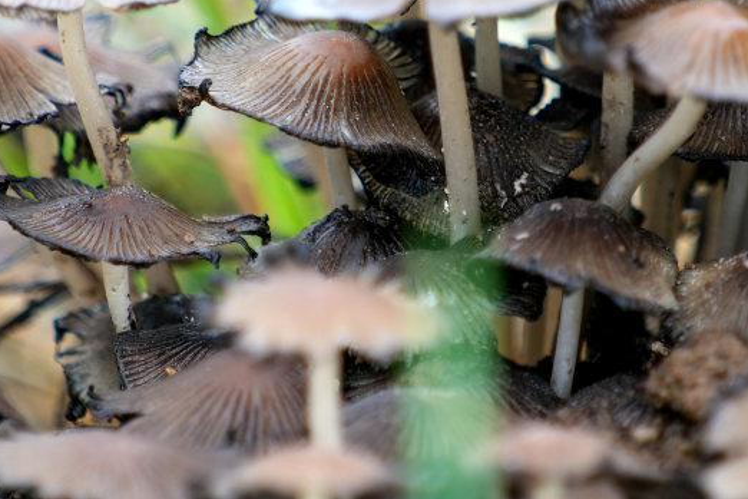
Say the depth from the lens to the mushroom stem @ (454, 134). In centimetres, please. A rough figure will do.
17
